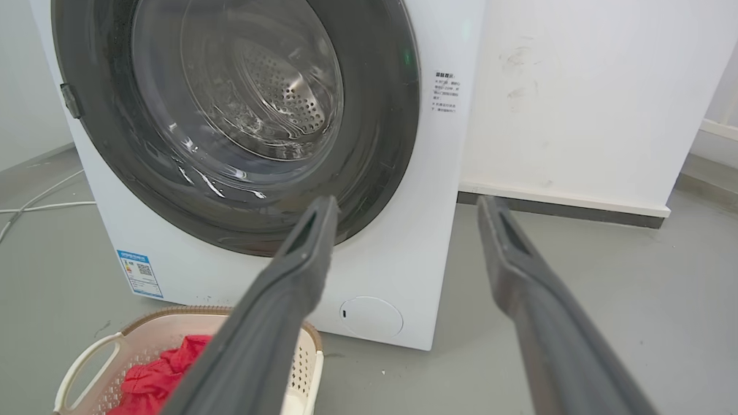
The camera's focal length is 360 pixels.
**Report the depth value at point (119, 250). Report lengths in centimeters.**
Approximately 70.8 centimetres

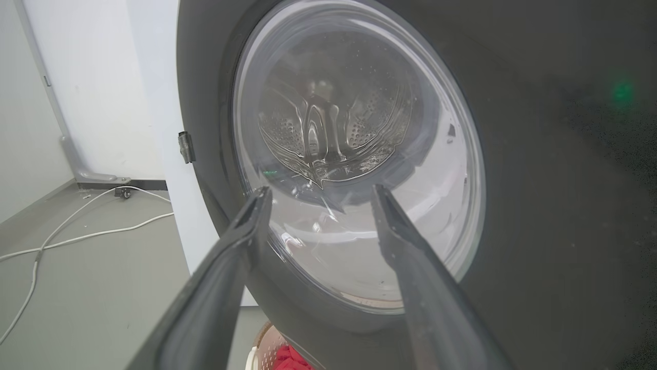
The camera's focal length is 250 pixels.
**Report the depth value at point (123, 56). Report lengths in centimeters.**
Approximately 82.2 centimetres

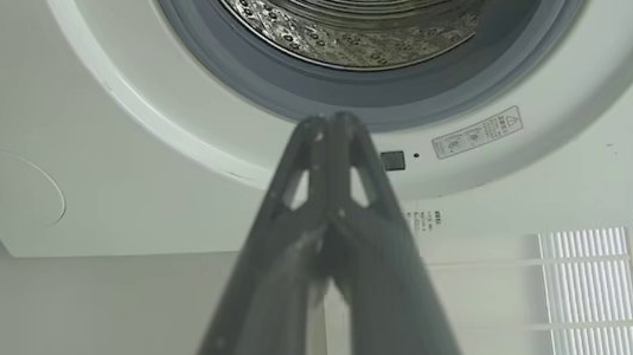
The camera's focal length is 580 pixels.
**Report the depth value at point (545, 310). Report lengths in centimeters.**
Approximately 193.9 centimetres

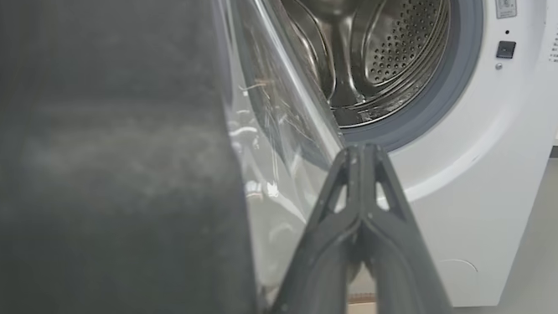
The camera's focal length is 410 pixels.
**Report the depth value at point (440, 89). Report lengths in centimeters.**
Approximately 51.2 centimetres

